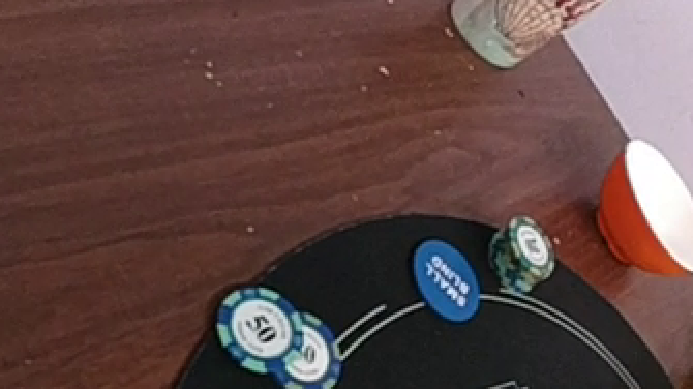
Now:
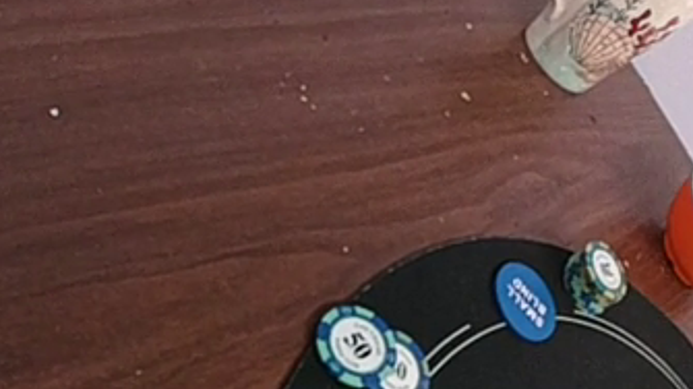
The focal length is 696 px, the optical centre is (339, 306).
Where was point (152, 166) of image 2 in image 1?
[45, 148]
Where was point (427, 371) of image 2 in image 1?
[337, 354]
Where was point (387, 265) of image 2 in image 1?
[296, 245]
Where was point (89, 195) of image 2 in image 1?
out of view
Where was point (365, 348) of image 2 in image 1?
[269, 332]
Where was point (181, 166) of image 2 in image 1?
[75, 147]
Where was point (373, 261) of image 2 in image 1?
[280, 241]
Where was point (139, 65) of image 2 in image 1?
[36, 44]
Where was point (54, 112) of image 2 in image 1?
out of view
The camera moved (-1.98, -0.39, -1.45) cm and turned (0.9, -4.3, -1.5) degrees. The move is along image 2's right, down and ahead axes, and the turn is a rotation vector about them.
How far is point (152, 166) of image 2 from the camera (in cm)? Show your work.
Same point in image 1: (45, 148)
Lens distortion: too large to triangulate
Depth by eye ≈ 30.3 cm
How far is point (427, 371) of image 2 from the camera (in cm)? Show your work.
Same point in image 1: (337, 354)
Lens distortion: small
Without the rotation = (337, 354) rotated by (-0.9, 4.3, 1.5) degrees = (388, 366)
Disparity in x = 388 - 427 = -39 px
Pixels from centre = 388 - 339 = 49 px
Depth = (focal length · move right - pixels from centre · move ahead) / disparity = (696 · (-1.98) - 49 · (-1.45)) / (-39) = (-1378.08 - (-71.05)) / (-39) = -1307.03 / (-39) = 33.5 cm
